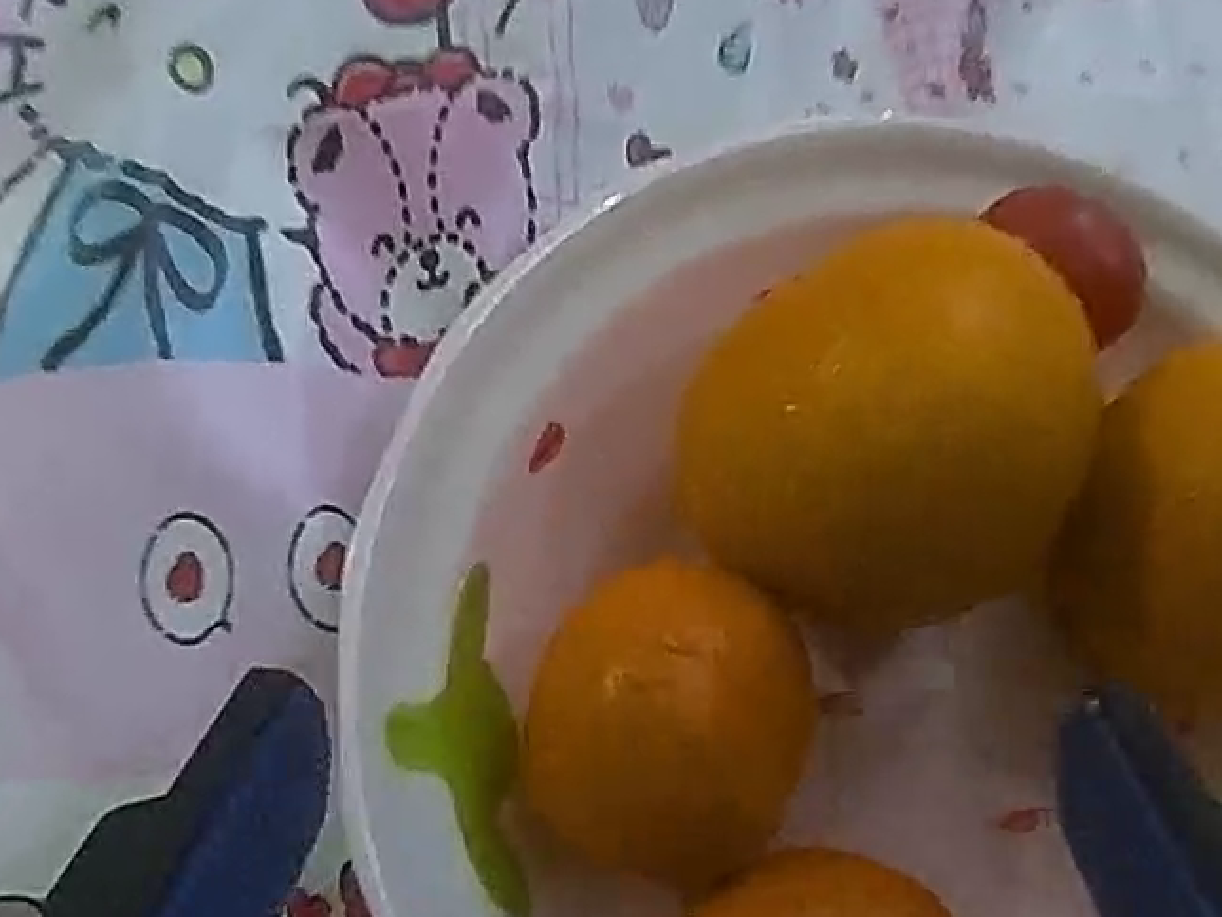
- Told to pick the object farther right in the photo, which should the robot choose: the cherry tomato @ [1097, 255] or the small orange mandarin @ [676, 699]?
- the cherry tomato
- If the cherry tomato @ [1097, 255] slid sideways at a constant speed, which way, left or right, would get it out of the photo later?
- left
